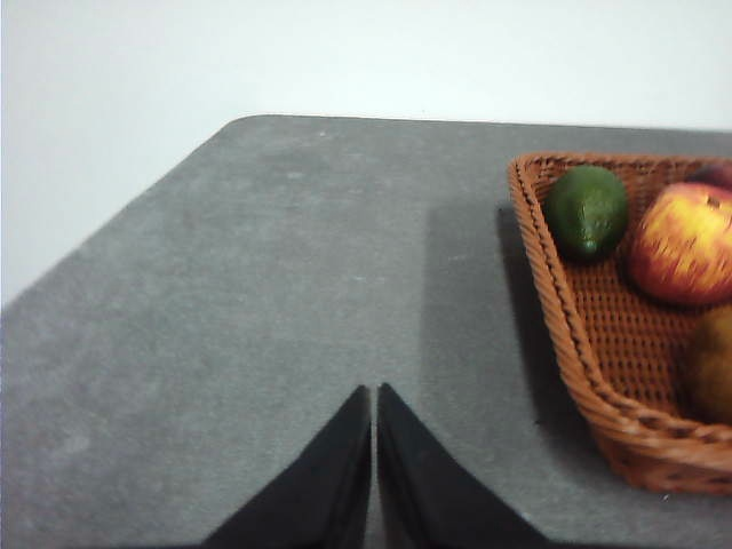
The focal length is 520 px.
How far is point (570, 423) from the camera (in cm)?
26.4
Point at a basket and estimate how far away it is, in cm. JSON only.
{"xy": [572, 332], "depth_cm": 23.1}
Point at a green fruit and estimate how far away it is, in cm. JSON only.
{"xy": [586, 211], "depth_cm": 34.8}
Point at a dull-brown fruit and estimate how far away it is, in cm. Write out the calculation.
Position in the image: (711, 364)
Edges: (706, 312), (706, 416)
Size in pixels = 416 - 312 = 104 px
Actual size ≈ 5.0 cm
Depth = focal length * actual size / size in pixels = 520 * 5.0 / 104 = 25.0 cm
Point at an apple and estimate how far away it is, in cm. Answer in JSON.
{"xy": [685, 243], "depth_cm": 29.8}
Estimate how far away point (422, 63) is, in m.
0.657
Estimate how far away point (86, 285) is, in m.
0.363
